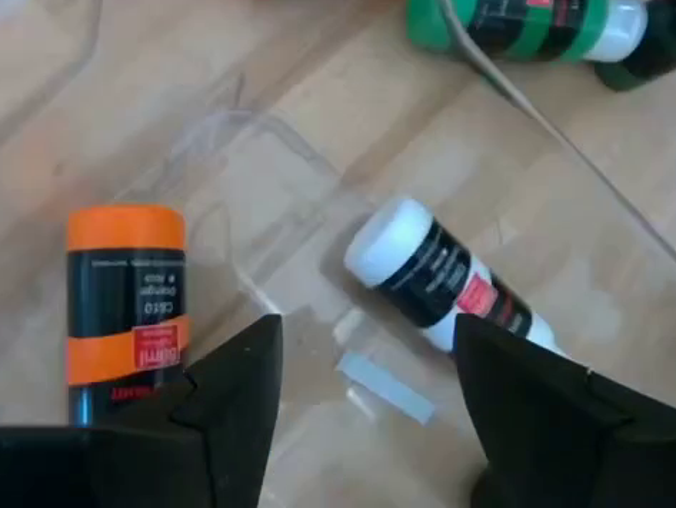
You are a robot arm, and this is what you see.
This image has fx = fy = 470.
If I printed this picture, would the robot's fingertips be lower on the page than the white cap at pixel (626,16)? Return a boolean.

true

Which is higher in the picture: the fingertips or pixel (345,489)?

the fingertips

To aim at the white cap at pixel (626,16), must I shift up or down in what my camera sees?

up

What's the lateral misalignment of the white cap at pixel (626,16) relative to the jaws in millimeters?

118 mm right

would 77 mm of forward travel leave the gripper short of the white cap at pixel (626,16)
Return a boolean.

true

